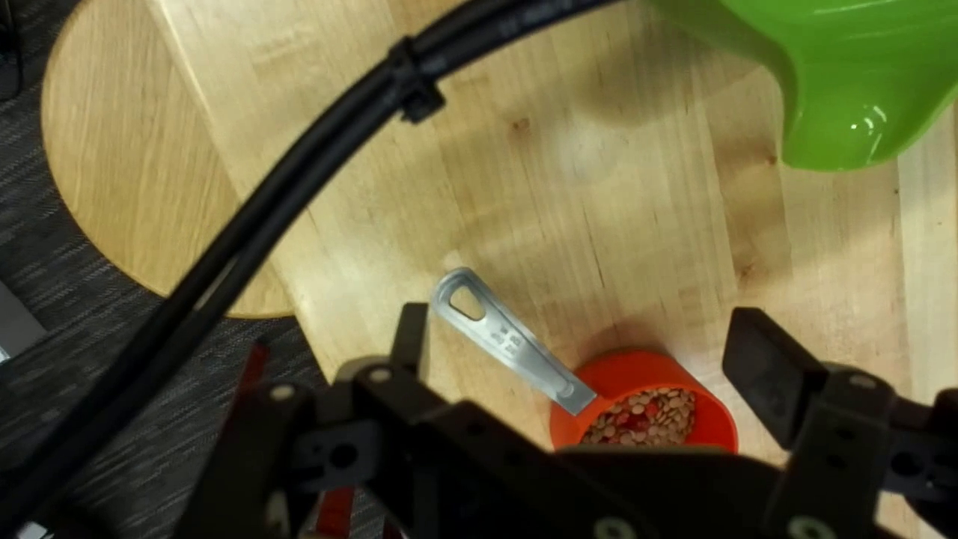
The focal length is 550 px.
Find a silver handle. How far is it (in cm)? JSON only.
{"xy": [497, 332], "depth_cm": 20.7}
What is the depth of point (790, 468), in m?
0.08
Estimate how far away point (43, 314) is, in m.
1.24
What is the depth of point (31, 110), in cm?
110.2
